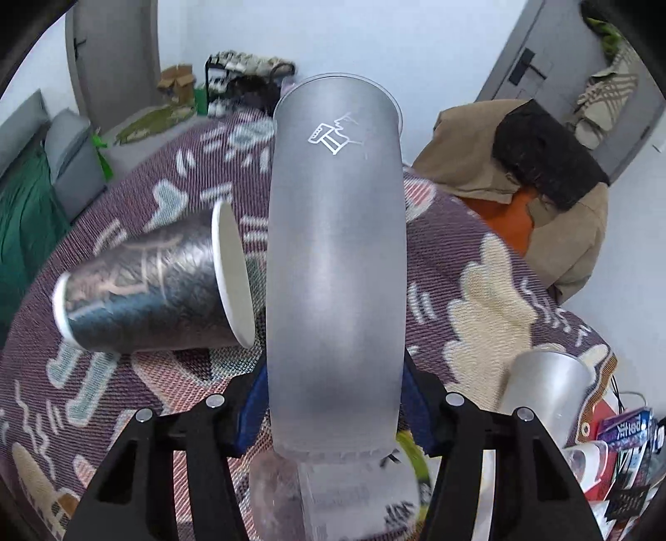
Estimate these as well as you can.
Between point (291, 269) and point (218, 474), the one closer to the camera is point (218, 474).
The camera sees point (205, 221) at a depth of 109 millimeters.
The scene depth at point (379, 250) is 97 millimeters.
